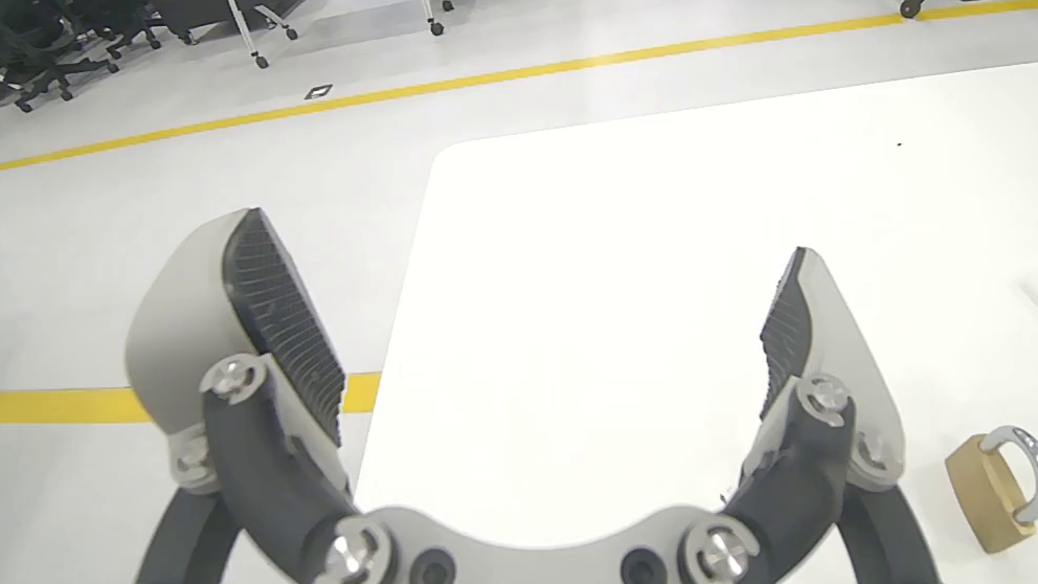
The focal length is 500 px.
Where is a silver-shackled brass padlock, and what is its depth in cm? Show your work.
Position in the image: (993, 496)
Endpoints: (981, 435), (1031, 535)
Size in the image = sqrt((1031 - 981)^2 + (535 - 435)^2) = 112 px
Physical size: about 4.3 cm
Depth = focal length * physical size / size in the image = 500 * 4.3 / 112 = 19.2 cm
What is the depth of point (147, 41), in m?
3.74
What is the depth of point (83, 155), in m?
2.45
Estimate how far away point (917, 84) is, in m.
0.46
